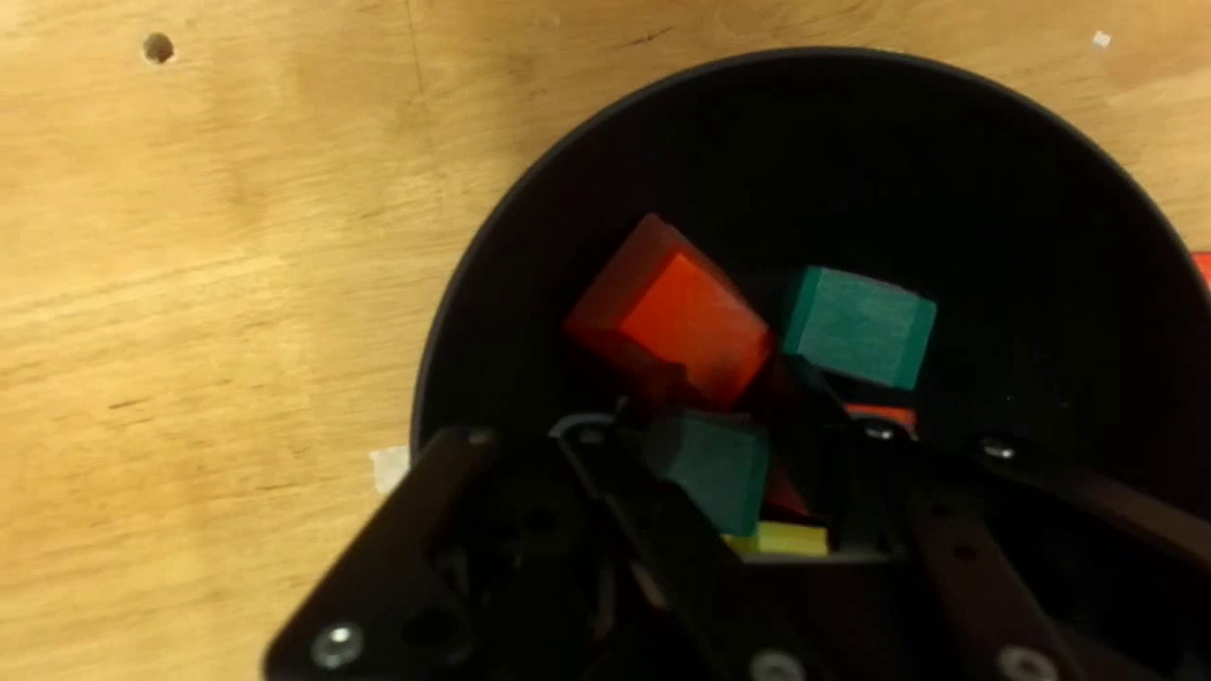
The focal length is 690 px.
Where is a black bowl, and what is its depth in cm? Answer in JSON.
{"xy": [851, 159], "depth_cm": 17.0}
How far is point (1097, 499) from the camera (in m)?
0.109
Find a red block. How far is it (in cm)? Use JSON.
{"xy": [662, 313], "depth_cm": 15.9}
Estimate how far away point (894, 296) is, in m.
0.176
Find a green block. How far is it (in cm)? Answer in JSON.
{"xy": [859, 327], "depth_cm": 17.6}
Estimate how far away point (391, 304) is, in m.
0.214
